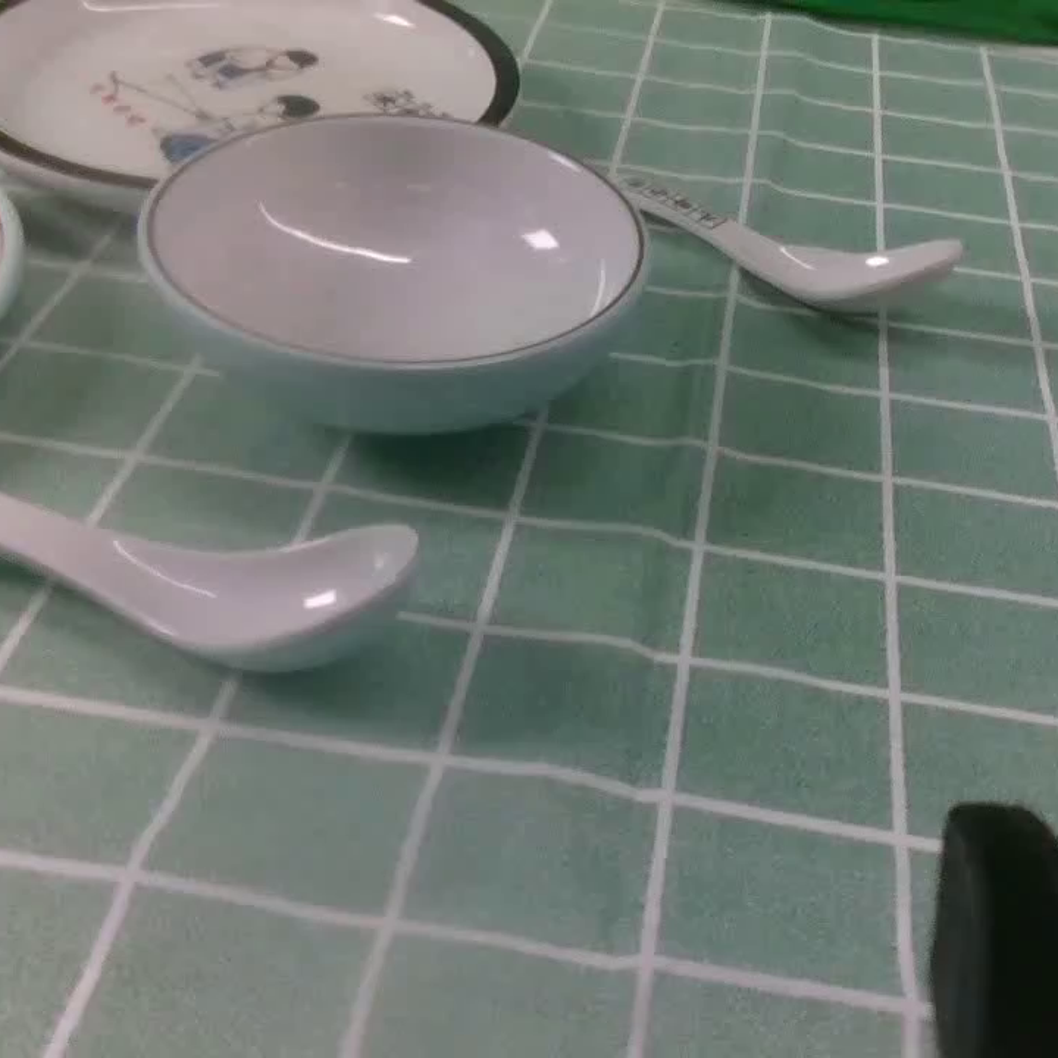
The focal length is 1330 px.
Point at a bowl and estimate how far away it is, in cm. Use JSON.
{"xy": [394, 272], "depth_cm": 39.7}
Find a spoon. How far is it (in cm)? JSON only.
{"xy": [163, 573], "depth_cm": 30.2}
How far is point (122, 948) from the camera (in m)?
0.239
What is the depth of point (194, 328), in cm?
31.3
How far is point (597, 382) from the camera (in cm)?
38.2
